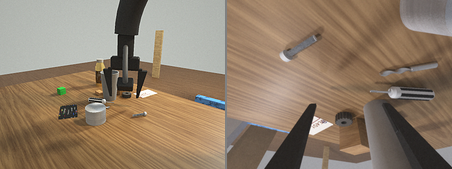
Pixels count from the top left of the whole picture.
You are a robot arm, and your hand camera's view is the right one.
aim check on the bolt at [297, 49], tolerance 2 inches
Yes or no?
No.
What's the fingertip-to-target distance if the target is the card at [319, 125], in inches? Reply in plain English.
Right now, the card at [319, 125] is 5.5 inches from the gripper tips.
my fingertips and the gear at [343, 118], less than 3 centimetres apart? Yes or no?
No.
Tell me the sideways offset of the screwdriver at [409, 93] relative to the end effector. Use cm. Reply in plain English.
Centering the tool tip on the screwdriver at [409, 93] calls for a sideways translation of 8.4 centimetres right.
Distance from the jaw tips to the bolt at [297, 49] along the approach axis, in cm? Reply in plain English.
Only counting the approach direction, the bolt at [297, 49] is forward of the fingertip plane by 2.3 centimetres.
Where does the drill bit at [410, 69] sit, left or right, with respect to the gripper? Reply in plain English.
The lateral correction needed for the drill bit at [410, 69] is to the right.
